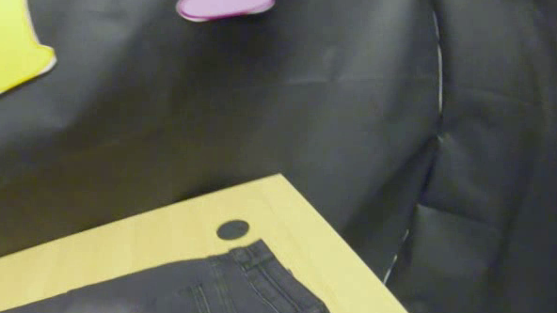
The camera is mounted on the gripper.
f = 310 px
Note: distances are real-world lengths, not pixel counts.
point column 325, row 168 to point column 75, row 294 dist:
52.1cm
point column 112, row 289 distance from lens:
31.5cm
the waist depth value:
28.9cm
